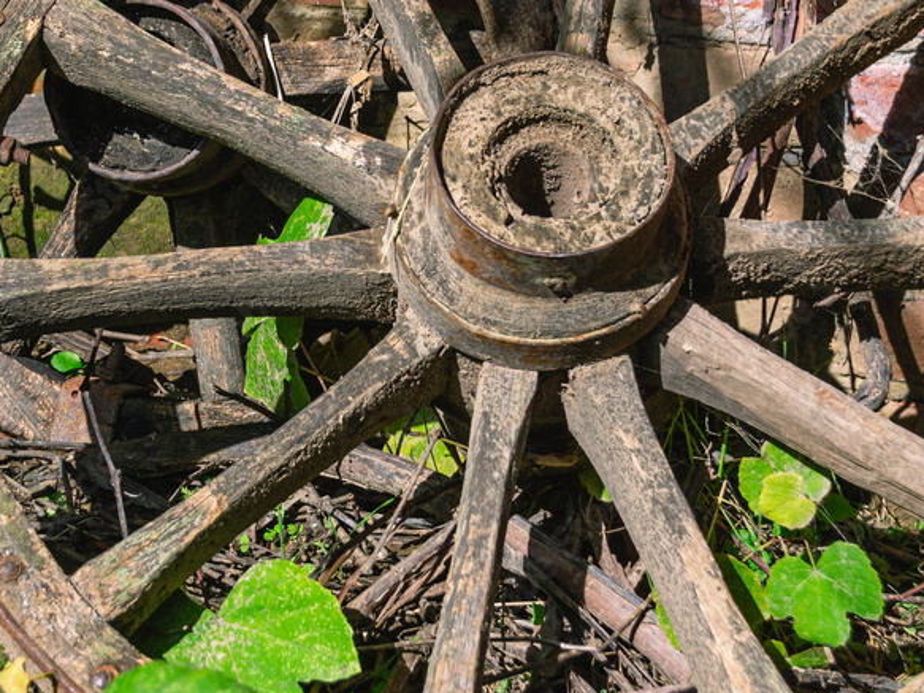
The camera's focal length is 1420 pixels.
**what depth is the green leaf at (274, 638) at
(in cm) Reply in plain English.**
Seen from the camera, the green leaf at (274, 638) lies at a depth of 73.7 centimetres.

